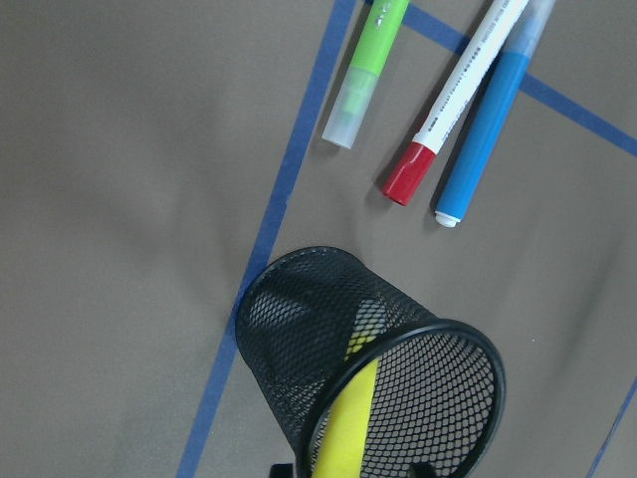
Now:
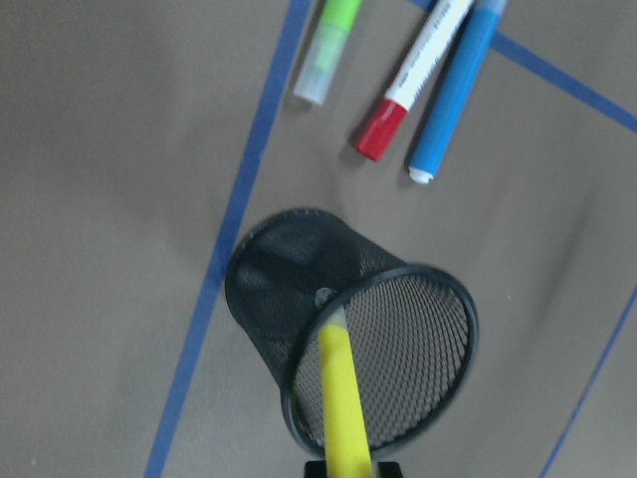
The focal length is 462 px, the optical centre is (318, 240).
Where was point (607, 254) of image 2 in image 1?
[633, 294]
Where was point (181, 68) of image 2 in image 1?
[210, 113]
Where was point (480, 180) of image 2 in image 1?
[506, 221]
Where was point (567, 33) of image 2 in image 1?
[595, 74]
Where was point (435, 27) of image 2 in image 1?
[465, 70]
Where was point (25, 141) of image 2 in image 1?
[50, 188]
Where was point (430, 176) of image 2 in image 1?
[457, 220]
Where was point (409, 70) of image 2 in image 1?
[438, 114]
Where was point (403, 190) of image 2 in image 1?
[429, 233]
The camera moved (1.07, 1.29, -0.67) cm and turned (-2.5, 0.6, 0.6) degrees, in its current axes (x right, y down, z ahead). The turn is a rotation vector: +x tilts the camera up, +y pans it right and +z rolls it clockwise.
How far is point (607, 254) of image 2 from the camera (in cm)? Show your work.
Match in image 1: (633, 294)
Lens distortion: small
With the camera's turn undone = (633, 294) rotated by (2.5, -0.6, -0.6) degrees = (625, 270)
Shift in x = 625 − 607 = 18 px
Pixels from centre = 625 − 318 = 307 px
Depth = (focal length × move right − pixels from centre × move ahead) ÷ shift = (462 × 1.07 − 307 × (-0.67)) ÷ 18 = (494.34 − (-205.69)) ÷ 18 = 700.03 ÷ 18 = 38.9 cm
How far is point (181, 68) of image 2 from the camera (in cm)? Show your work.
Match in image 1: (210, 113)
Lens distortion: small
With the camera's turn undone = (210, 113) rotated by (2.5, -0.6, -0.6) degrees = (202, 92)
Shift in y = 92 − 68 = 24 px
Pixels from centre = 92 − 240 = -148 px
Depth = (focal length × move down − pixels from centre × move ahead) ÷ shift = (462 × 1.29 − (-148) × (-0.67)) ÷ 24 = (595.98 − 99.16) ÷ 24 = 496.82 ÷ 24 = 20.7 cm
